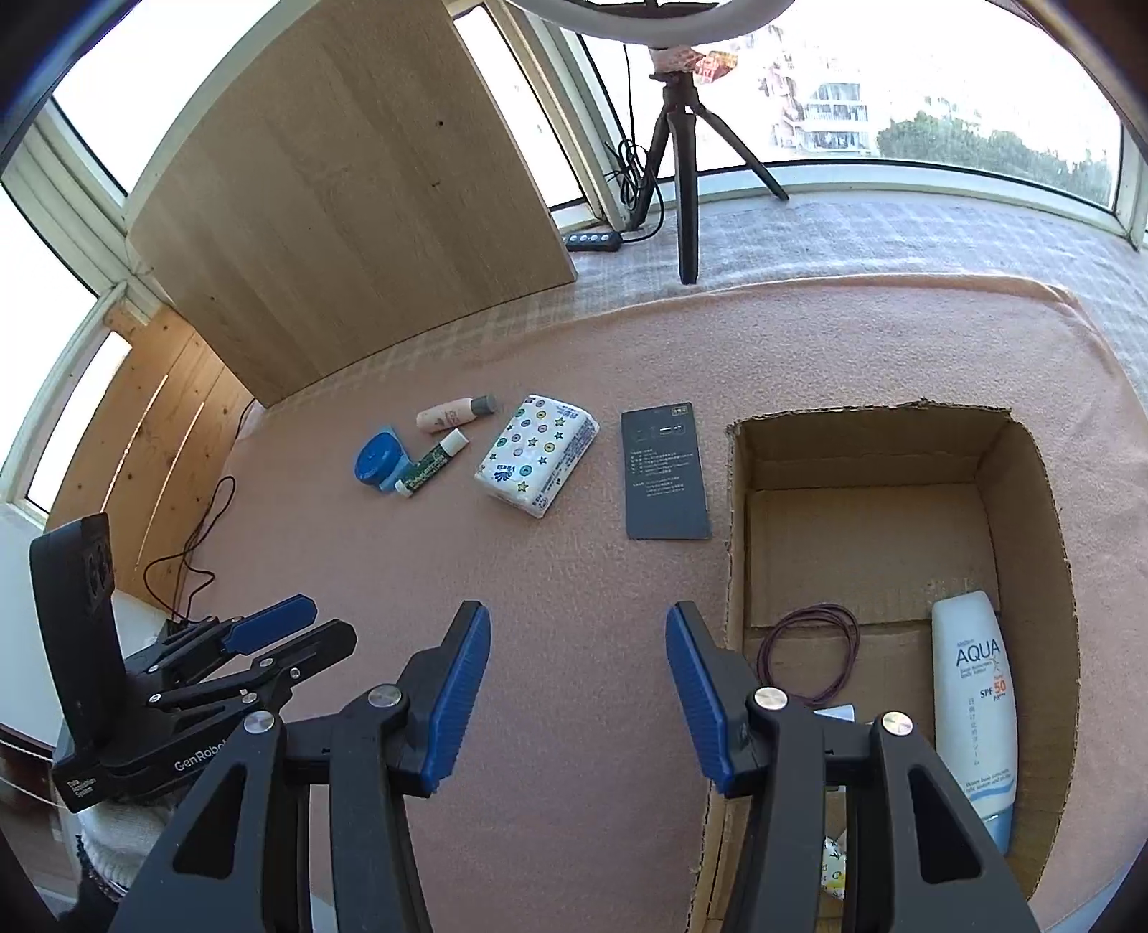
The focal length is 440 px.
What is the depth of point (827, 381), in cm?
25.9
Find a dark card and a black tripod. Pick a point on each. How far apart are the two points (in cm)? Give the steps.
Dark card: at (665, 471), depth ≈ 27.5 cm
Black tripod: at (679, 158), depth ≈ 28.2 cm
Difference across the image ≈ 26.8 cm
Depth difference = 28.2 − 27.5 = 0.7 cm
Straight-line distance = √(difference across the image² + depth difference²) = √(26.8² + 0.7²) = 26.8 cm
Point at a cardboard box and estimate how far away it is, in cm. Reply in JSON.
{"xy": [735, 560], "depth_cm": 17.7}
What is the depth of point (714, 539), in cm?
24.4
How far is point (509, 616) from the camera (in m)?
0.27
